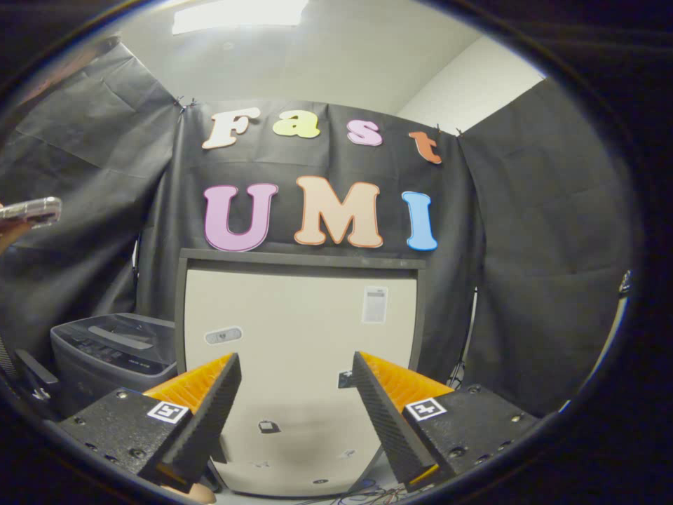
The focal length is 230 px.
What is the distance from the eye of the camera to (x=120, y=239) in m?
0.56

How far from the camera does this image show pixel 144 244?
0.66 m

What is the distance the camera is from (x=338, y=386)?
0.925 feet

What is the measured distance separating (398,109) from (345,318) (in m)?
2.49

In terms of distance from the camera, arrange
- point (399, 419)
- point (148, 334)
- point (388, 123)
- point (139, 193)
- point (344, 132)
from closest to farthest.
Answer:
point (399, 419)
point (148, 334)
point (139, 193)
point (344, 132)
point (388, 123)

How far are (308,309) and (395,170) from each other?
0.89 metres

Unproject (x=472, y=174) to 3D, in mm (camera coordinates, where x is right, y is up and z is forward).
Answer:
(830, 530, 1118)

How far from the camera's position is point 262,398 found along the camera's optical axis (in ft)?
0.84

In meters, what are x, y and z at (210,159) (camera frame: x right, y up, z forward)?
(-0.522, 0.472, 0.806)

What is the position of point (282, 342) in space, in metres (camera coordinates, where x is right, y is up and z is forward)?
(-0.069, -0.139, 0.280)

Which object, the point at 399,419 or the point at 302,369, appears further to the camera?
the point at 302,369

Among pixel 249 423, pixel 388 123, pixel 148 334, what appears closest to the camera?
pixel 249 423

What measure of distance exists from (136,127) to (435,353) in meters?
1.78

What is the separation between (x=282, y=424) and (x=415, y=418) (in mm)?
317

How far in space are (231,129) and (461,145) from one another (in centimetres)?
136.4

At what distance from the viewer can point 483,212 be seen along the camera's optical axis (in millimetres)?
1045

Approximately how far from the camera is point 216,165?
806 millimetres

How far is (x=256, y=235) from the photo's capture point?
786 millimetres

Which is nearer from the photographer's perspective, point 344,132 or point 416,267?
point 416,267

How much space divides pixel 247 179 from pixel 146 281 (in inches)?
24.04

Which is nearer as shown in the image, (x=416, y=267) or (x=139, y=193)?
(x=416, y=267)

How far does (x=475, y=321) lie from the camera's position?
0.95 meters

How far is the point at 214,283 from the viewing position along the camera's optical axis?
10.90 inches
